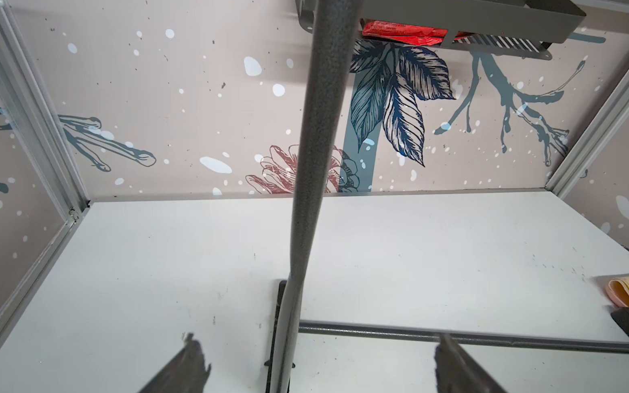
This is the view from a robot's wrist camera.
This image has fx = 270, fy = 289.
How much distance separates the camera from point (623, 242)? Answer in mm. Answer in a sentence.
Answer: The estimated depth of point (623, 242) from the camera is 660 mm.
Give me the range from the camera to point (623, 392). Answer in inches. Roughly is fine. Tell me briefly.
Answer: Point (623, 392) is at a depth of 14 in.
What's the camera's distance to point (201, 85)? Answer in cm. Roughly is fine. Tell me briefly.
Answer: Point (201, 85) appears at a camera distance of 49 cm.
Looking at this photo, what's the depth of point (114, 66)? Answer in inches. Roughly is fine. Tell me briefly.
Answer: Measured from the camera, point (114, 66) is 18 in away.
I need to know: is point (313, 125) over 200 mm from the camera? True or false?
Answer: False
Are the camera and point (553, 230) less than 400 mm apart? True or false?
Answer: False
